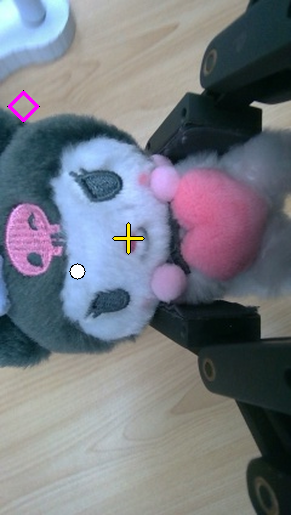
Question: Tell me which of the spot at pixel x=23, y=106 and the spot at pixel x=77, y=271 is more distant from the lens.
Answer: The spot at pixel x=23, y=106.

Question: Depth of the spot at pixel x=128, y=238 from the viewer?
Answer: ~7.2cm.

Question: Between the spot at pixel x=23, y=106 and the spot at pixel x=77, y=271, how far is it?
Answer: ~21.1cm.

